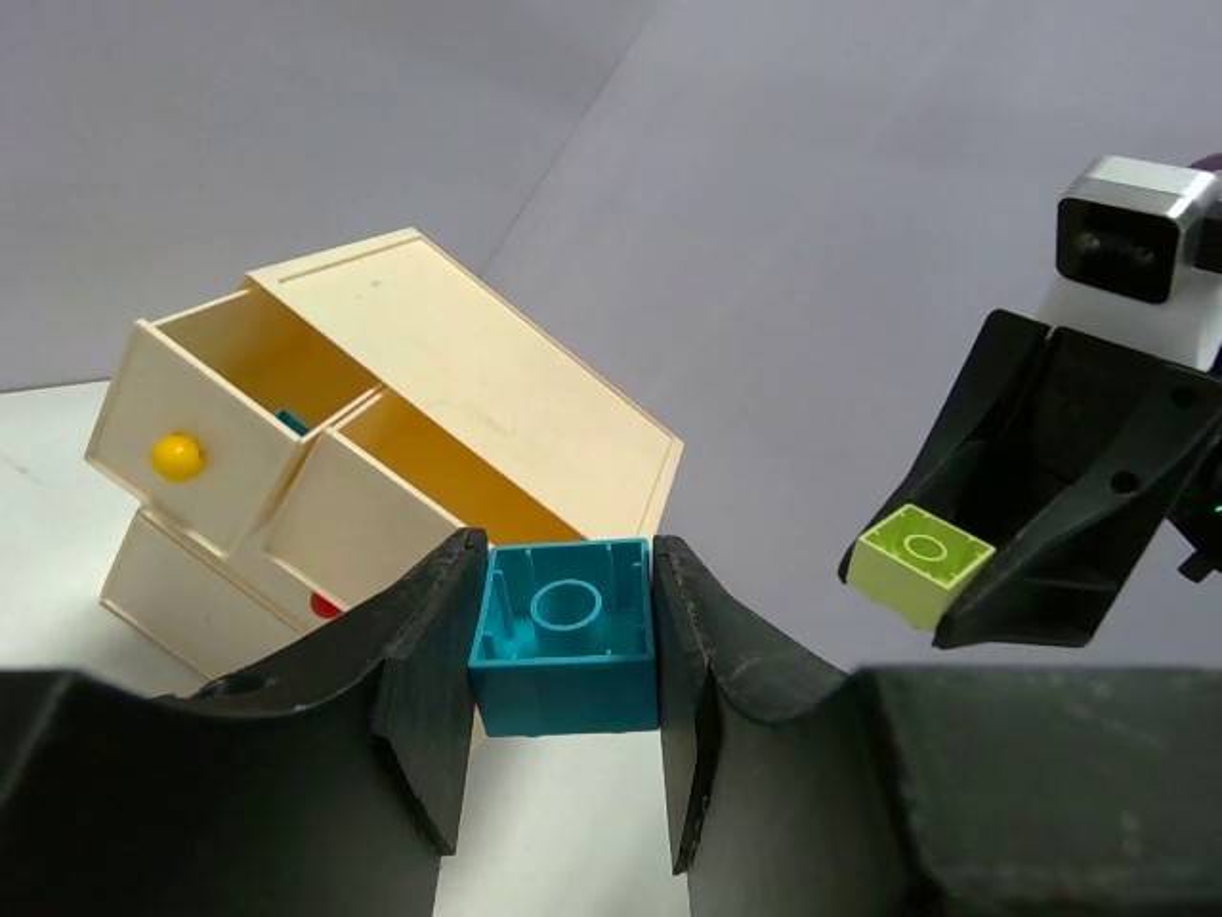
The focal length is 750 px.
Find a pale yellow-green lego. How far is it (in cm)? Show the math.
Position in the image: (913, 562)
Edge pixels: (866, 533), (960, 591)
Span in the image = sqrt((960 - 866)^2 + (591 - 533)^2) = 110 px
Real span: about 3.3 cm
Distance from the camera = focal length * real span / span in the image = 750 * 3.3 / 110 = 22.5 cm
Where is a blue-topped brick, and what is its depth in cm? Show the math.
Position in the image: (562, 654)
Edge pixels: (556, 545), (566, 732)
Span in the image = sqrt((566 - 556)^2 + (732 - 545)^2) = 187 px
Real span: about 3.4 cm
Distance from the camera = focal length * real span / span in the image = 750 * 3.4 / 187 = 13.6 cm
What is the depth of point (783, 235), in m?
0.73
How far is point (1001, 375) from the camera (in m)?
0.28
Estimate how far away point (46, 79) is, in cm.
37.9
